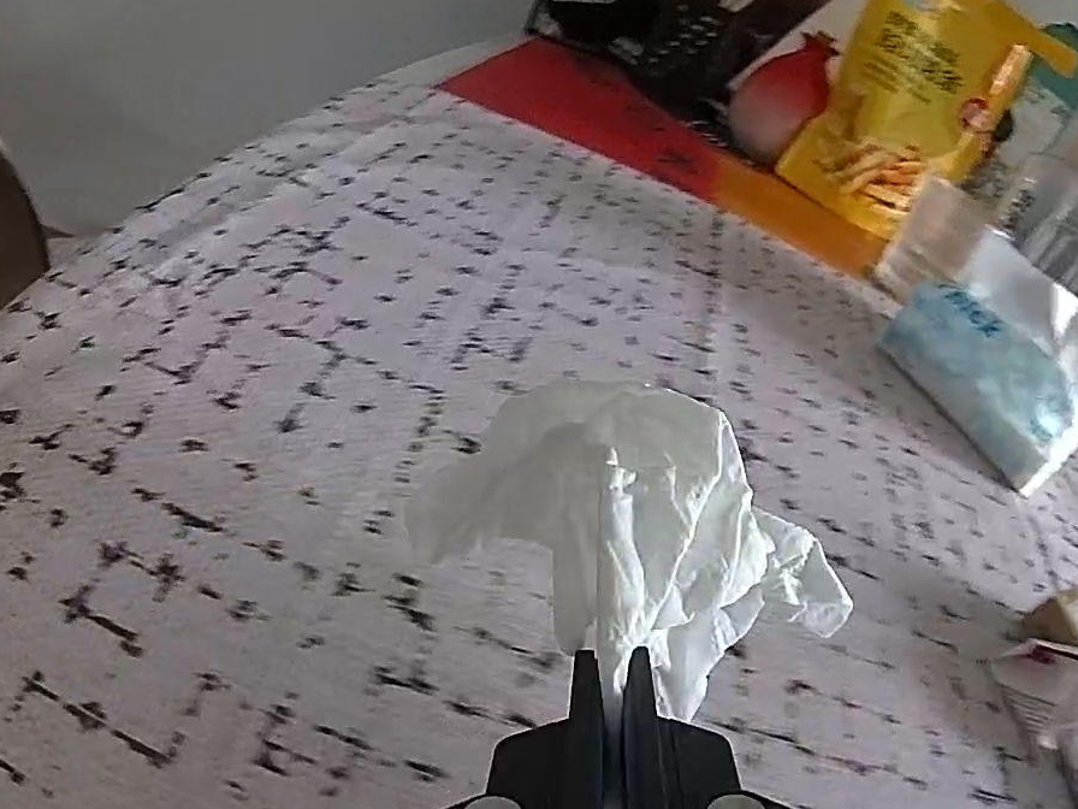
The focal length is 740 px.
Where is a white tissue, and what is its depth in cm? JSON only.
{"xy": [627, 482], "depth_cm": 13.6}
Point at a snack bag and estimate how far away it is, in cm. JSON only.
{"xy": [935, 58], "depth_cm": 56.8}
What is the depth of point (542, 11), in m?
0.72
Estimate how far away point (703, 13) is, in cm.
67.8
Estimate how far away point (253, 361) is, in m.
0.23
